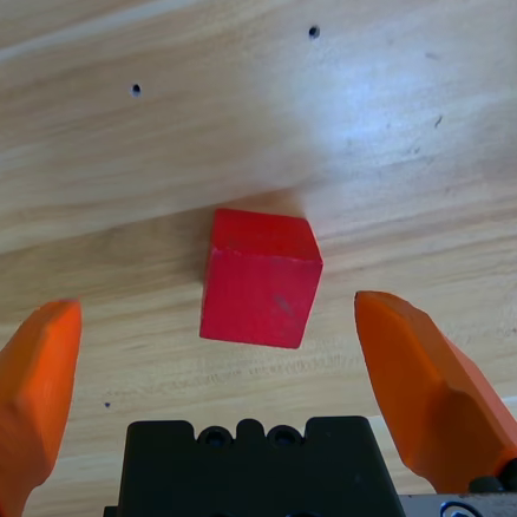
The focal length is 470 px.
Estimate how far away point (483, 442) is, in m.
0.09
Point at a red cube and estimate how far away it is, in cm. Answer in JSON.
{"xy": [263, 262], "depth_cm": 16.6}
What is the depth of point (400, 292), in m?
0.21
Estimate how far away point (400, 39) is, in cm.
16.2
